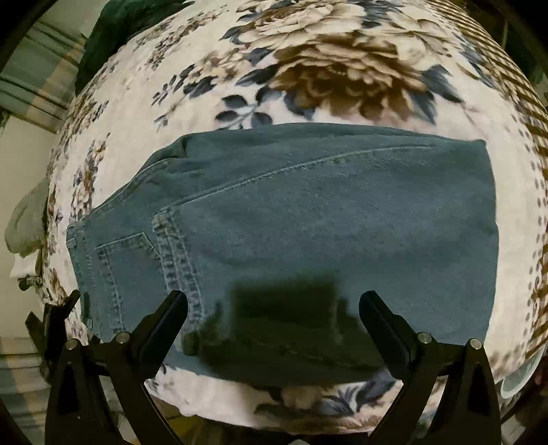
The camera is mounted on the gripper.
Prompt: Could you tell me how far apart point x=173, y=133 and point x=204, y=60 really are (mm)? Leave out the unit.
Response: 167

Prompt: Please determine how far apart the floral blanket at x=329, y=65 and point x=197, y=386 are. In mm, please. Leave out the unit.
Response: 426

